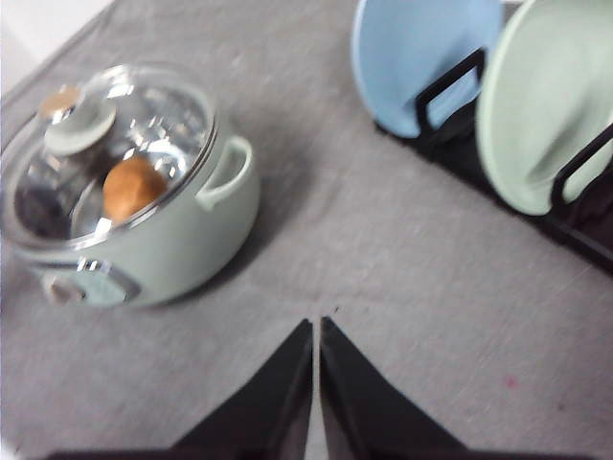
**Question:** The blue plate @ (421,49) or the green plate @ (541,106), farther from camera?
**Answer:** blue plate

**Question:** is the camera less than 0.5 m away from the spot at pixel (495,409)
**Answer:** yep

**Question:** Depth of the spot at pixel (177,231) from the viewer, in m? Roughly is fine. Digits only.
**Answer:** 0.38

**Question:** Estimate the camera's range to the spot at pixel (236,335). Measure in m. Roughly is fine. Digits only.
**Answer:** 0.43

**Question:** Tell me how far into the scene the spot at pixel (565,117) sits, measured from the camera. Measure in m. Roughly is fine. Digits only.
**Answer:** 0.41

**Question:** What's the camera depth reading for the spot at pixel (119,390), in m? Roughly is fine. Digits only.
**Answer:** 0.42

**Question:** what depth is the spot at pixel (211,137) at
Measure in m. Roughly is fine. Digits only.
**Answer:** 0.40

